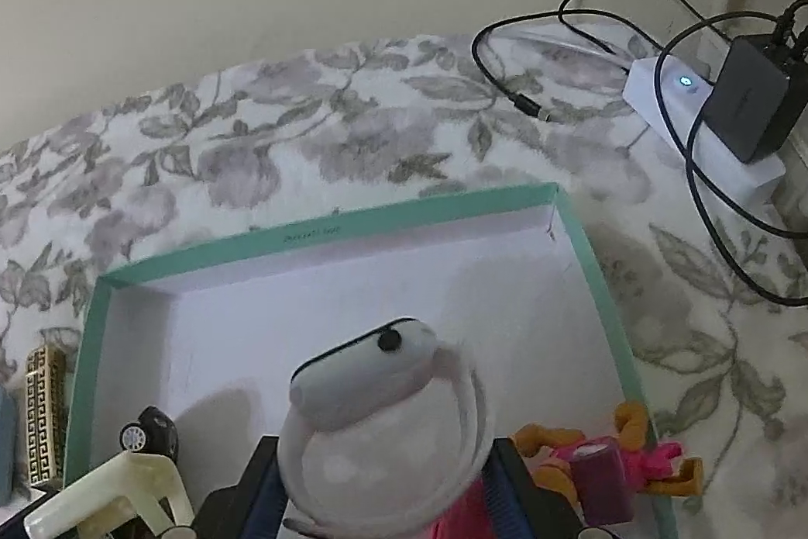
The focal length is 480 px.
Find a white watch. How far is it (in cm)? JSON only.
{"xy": [357, 379], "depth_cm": 10.6}
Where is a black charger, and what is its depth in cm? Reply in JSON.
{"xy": [761, 92], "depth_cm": 16.3}
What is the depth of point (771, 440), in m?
0.160
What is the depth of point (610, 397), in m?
0.182
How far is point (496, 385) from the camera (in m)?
0.192
